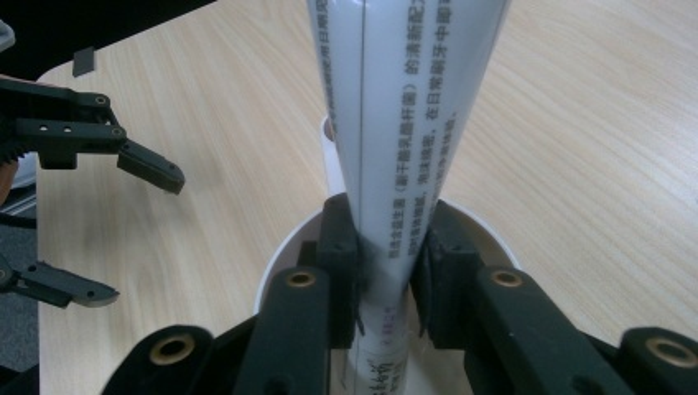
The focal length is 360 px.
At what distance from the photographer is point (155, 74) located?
0.333 metres

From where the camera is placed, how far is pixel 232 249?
0.736 ft

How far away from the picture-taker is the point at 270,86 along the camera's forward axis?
302 millimetres

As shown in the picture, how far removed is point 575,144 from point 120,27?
1.681 ft

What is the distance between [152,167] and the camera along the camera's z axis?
0.216 m

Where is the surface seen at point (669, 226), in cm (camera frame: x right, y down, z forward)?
(17.9, 1.6, 19.8)

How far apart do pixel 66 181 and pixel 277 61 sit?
195 mm

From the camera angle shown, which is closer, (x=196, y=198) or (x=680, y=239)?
(x=680, y=239)

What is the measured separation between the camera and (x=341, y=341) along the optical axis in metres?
0.076

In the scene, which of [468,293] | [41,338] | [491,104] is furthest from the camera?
[491,104]

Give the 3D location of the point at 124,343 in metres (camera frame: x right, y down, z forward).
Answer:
(-0.127, 0.083, 0.202)

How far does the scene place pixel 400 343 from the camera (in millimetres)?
93

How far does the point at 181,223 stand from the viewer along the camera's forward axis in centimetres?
24.0

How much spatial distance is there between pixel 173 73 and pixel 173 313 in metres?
0.229

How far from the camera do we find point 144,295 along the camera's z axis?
0.708ft

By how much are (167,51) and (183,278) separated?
24.7cm

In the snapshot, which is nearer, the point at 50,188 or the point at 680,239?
the point at 680,239

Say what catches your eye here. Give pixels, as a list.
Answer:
- white toothpaste tube (395, 165)
